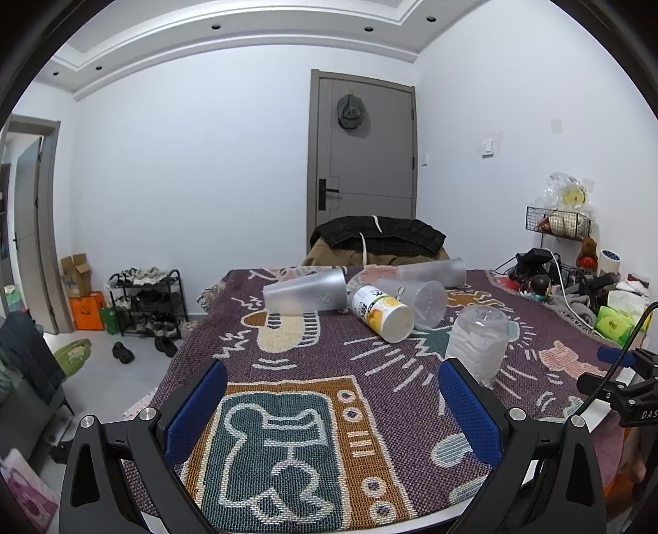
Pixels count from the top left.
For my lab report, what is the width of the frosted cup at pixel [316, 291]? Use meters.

0.068 meters.

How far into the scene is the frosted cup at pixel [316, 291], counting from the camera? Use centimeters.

46.3 centimeters.

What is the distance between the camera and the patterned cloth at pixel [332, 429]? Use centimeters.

22.0 centimeters.

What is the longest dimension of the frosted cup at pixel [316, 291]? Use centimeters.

15.3 centimeters.

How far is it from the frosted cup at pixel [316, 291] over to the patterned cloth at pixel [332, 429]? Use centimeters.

27.7 centimeters.

